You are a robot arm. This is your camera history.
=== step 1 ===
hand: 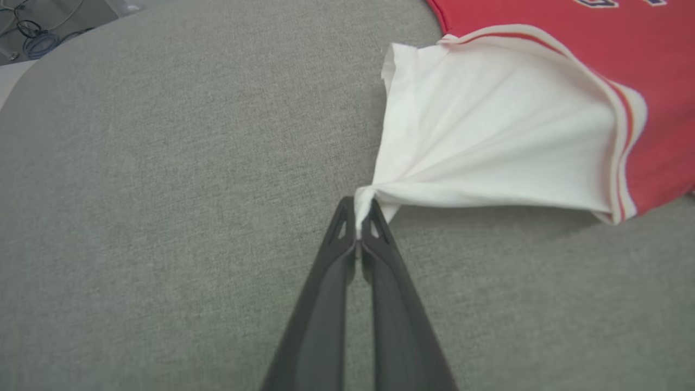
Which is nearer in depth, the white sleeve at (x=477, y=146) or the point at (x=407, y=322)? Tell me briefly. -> Pretty sure it's the point at (x=407, y=322).
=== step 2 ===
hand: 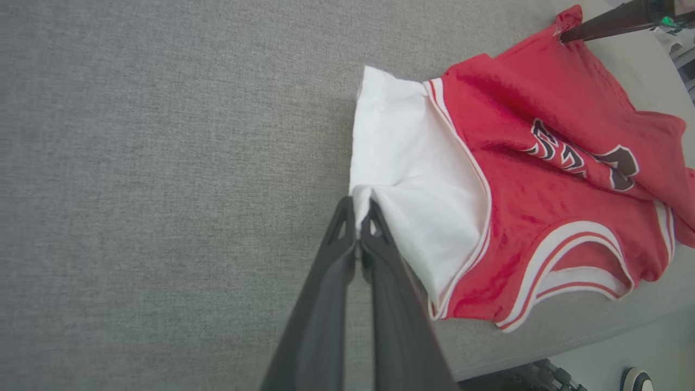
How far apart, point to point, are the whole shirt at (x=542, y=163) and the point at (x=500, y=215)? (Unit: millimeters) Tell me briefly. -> My estimate is 64 mm.
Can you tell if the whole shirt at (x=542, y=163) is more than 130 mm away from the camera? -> Yes.
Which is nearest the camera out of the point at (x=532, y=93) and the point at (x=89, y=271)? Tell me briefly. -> The point at (x=89, y=271) is closer to the camera.
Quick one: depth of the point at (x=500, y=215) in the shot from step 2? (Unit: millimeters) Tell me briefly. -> Estimated at 188 mm.
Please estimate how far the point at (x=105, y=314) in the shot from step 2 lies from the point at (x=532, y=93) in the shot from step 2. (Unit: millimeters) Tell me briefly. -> Just about 299 mm.
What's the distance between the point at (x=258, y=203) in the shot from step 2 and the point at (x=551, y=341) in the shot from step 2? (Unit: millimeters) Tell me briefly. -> I'd say 254 mm.
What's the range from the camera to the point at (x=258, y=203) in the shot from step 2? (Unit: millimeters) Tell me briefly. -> It's 148 mm away.
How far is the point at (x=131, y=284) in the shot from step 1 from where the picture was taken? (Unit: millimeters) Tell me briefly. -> About 137 mm from the camera.
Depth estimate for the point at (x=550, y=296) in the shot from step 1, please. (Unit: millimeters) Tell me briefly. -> Roughly 125 mm.
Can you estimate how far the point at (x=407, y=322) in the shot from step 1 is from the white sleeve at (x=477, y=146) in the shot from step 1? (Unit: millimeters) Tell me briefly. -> Roughly 102 mm.
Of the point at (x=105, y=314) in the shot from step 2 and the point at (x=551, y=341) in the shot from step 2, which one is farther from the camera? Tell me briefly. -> It's the point at (x=551, y=341) in the shot from step 2.
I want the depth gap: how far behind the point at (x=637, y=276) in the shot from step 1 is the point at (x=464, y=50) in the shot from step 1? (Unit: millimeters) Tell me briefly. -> About 41 mm.
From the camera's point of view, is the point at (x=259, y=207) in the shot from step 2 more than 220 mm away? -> No.
